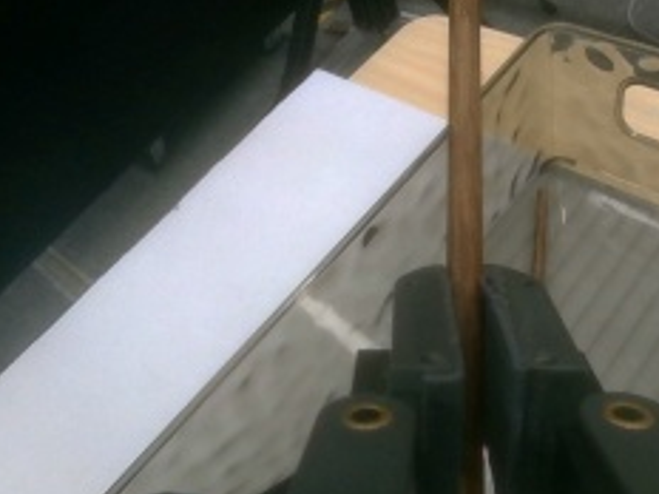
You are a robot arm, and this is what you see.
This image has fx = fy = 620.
Estimate how far from the lens the spot at pixel 472,327 is. Tell me briefly. 3.3 in, roughly.
Which is nearer in depth, the spot at pixel 265,435 or the spot at pixel 421,356? Tell me briefly. That would be the spot at pixel 421,356.
From where the camera is, is the spot at pixel 305,353 the more distant one compared to the spot at pixel 427,140? no
Tell me the distance from the camera to the spot at pixel 257,444. Tell me briefly. Its depth is about 8.9 in.
